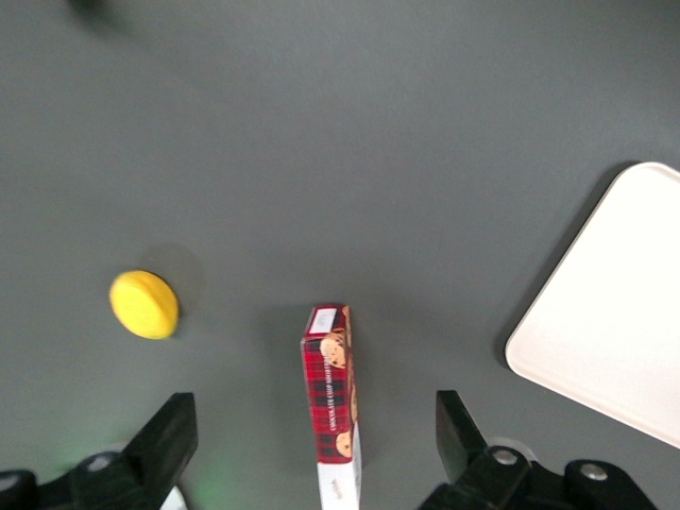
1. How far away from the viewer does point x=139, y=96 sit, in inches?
16.4
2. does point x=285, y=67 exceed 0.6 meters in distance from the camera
no
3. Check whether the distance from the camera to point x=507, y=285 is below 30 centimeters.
no
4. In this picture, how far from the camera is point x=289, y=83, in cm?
40.9
